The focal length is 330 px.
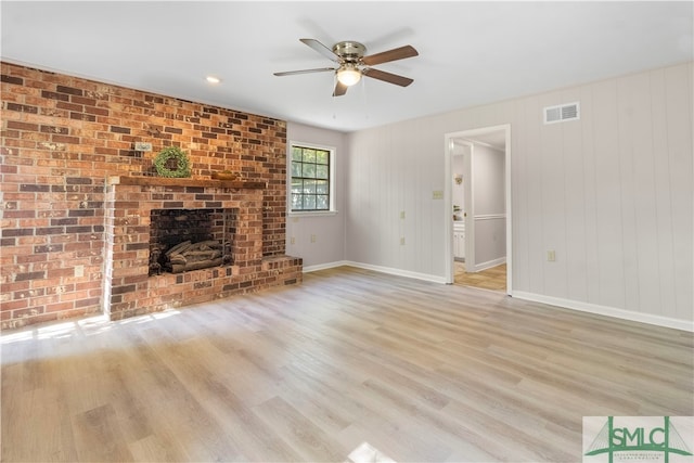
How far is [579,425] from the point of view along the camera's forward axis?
65.1 inches

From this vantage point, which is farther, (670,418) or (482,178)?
(482,178)

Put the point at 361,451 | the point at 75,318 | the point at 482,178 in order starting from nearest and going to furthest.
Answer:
the point at 361,451 < the point at 75,318 < the point at 482,178

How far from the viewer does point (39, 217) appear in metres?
3.06

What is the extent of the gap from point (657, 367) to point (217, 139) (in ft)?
16.0

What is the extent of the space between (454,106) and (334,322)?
3.20 m

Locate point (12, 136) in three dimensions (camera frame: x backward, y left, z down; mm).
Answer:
(-2945, 3021, -862)

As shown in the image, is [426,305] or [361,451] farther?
[426,305]

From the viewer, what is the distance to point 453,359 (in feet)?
7.77

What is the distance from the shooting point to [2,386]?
1971 mm

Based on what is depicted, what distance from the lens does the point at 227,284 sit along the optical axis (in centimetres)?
399

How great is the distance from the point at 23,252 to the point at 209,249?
1.66m

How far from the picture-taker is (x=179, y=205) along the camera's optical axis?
358 cm

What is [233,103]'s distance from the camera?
4207mm

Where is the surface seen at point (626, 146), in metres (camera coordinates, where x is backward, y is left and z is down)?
(-3.25, -2.79, -0.84)

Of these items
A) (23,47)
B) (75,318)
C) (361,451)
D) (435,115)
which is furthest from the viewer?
(435,115)

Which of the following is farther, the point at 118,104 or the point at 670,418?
the point at 118,104

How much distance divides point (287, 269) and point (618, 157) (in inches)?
158

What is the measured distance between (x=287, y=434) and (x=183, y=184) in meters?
2.90

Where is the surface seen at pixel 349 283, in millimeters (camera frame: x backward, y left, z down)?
(-4680, -39, 747)

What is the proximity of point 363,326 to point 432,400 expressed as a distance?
1186 mm

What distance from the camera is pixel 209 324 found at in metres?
3.05

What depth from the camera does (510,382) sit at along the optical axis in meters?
2.06
